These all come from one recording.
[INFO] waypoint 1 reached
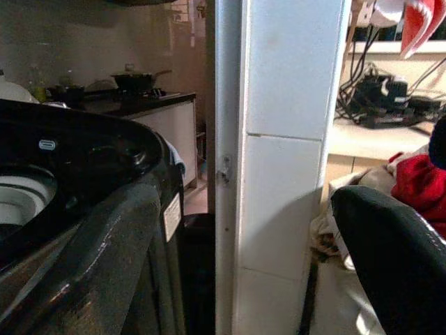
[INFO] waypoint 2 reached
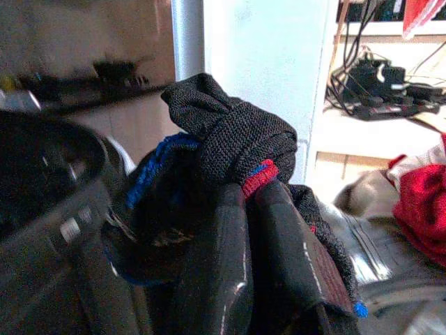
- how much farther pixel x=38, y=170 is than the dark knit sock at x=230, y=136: 22 centimeters
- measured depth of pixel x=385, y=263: 26 centimeters
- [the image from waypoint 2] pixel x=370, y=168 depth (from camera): 55 centimeters
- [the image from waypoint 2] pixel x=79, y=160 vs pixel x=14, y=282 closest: pixel x=14, y=282
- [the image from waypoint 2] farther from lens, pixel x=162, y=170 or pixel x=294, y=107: pixel x=294, y=107
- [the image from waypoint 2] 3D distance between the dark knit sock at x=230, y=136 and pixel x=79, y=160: 26 centimeters
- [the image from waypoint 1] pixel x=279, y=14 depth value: 37 centimeters
